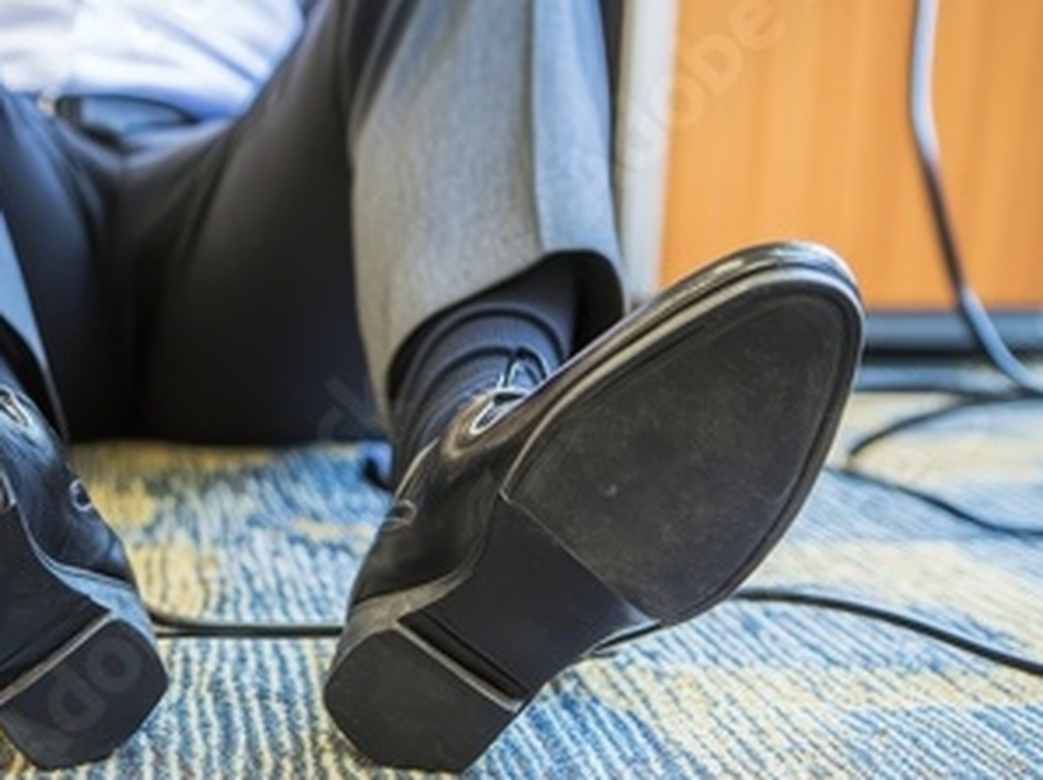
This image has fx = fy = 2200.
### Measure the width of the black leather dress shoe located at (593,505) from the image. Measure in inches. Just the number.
4.6

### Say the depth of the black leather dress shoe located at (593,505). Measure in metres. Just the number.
0.870

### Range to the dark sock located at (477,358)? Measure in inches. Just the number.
42.5

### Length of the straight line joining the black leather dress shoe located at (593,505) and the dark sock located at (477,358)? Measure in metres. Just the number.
0.224

